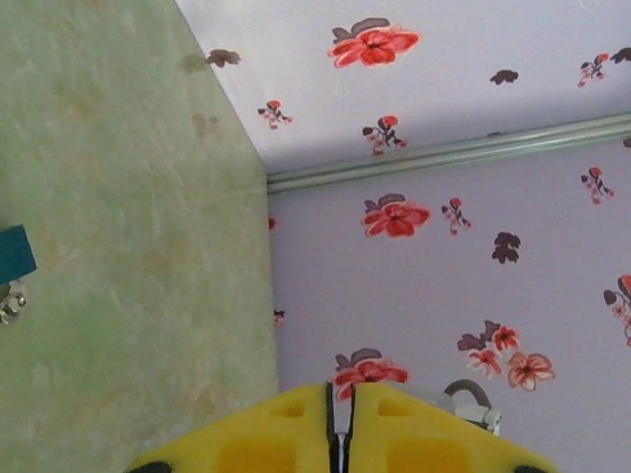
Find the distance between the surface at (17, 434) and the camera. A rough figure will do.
The depth at the surface at (17, 434) is 25 cm.
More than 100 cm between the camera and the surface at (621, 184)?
nope
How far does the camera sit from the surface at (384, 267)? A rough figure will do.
From the lens, the surface at (384, 267) is about 86 cm away.
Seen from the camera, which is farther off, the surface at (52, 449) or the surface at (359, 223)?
Ranking the surface at (52, 449) and the surface at (359, 223) by depth, the farther comes out as the surface at (359, 223).
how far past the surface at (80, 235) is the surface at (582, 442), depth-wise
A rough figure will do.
The distance from the camera to the surface at (582, 442) minus the distance to the surface at (80, 235) comes out to 38 cm.
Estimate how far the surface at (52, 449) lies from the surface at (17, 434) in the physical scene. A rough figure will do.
From the surface at (17, 434) to the surface at (52, 449) it is 3 cm.
